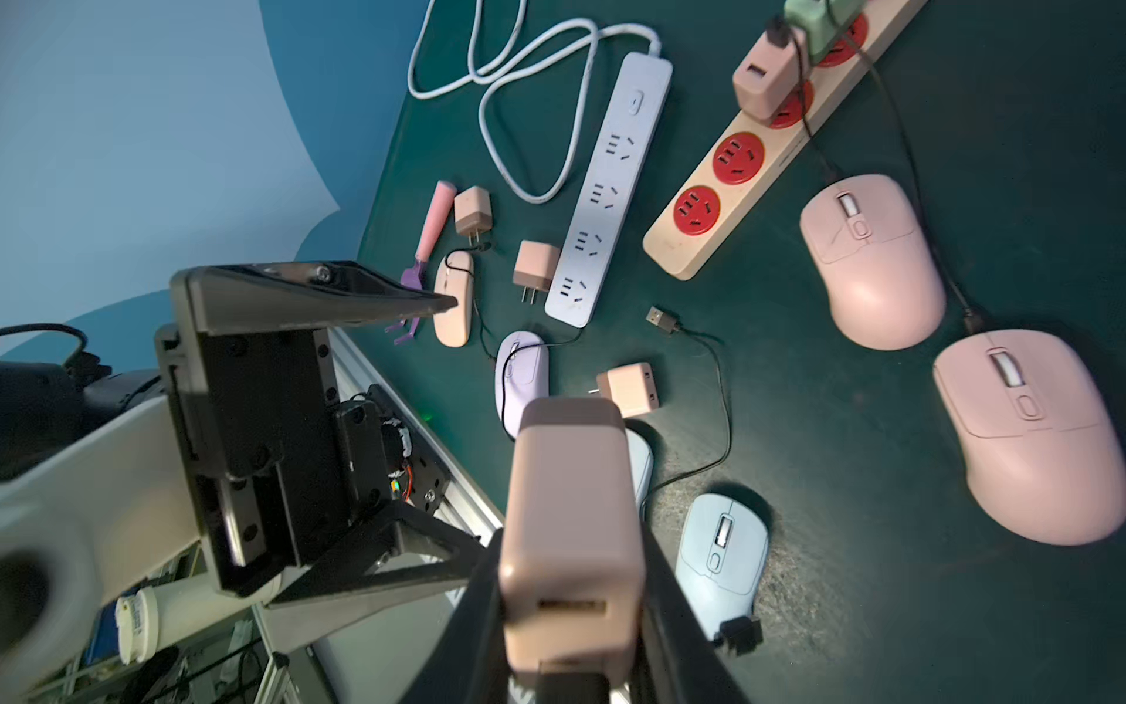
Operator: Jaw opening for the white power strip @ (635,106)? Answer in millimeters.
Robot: Around 45 millimeters, I'd say.
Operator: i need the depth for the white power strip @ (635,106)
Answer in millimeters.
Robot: Depth: 345 millimeters.
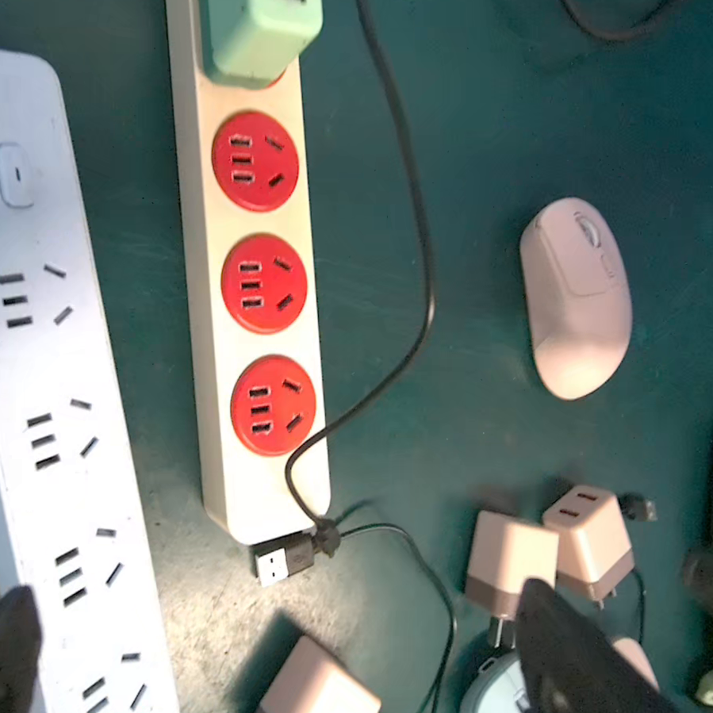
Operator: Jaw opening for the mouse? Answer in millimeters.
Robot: Around 54 millimeters, I'd say.
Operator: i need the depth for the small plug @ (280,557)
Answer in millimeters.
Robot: Depth: 229 millimeters.
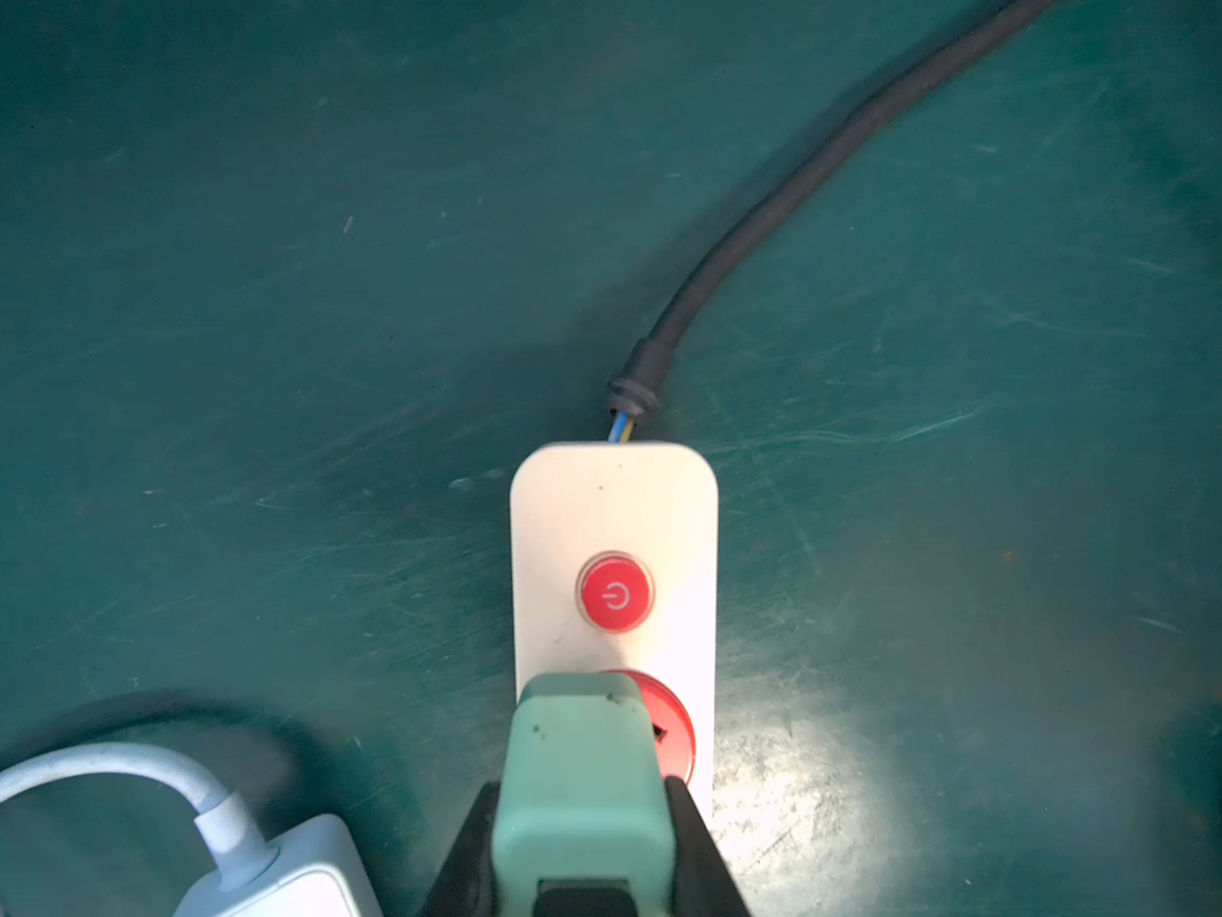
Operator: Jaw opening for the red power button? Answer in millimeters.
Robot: Around 15 millimeters, I'd say.
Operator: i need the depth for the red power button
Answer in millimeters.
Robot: Depth: 109 millimeters.
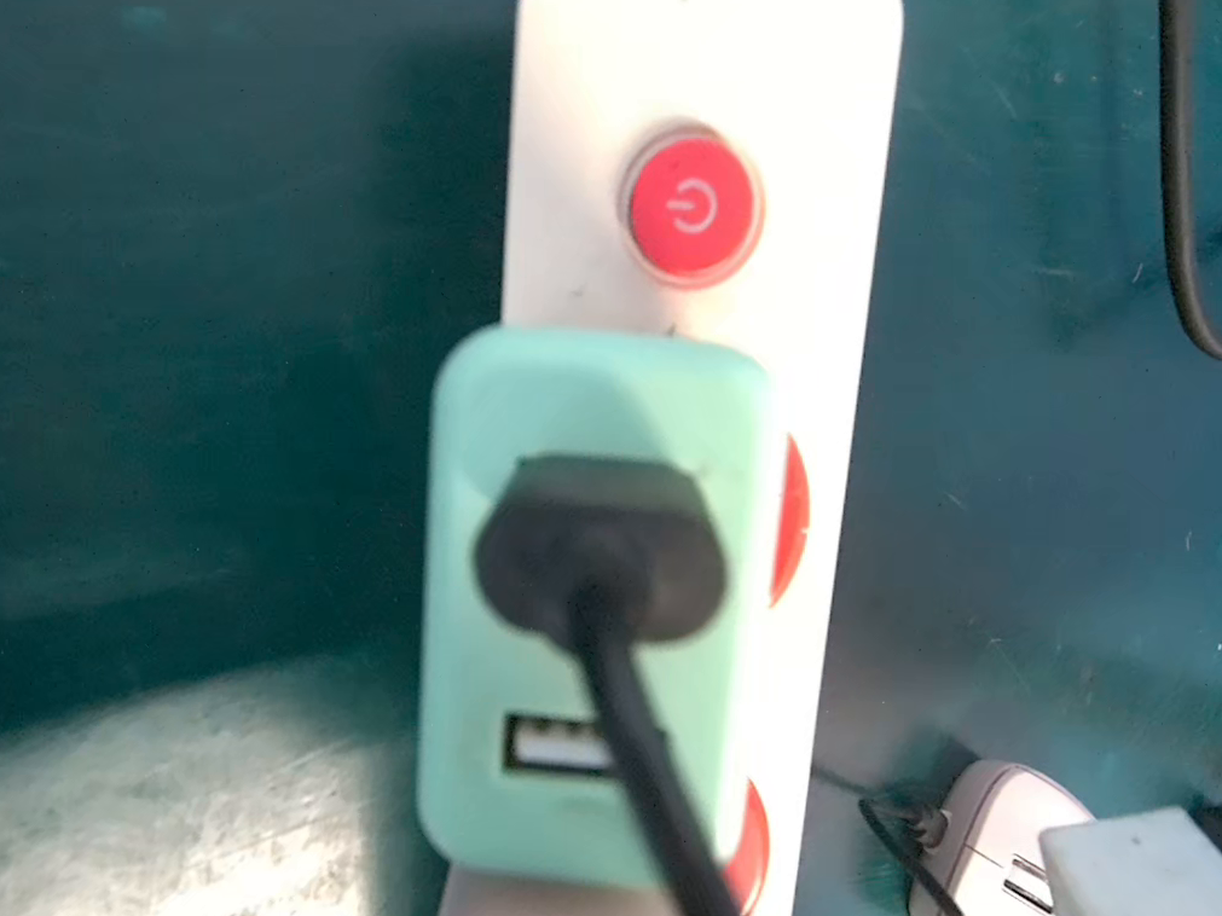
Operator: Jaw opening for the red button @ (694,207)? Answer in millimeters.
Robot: Around 14 millimeters, I'd say.
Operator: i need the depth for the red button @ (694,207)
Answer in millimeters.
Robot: Depth: 89 millimeters.
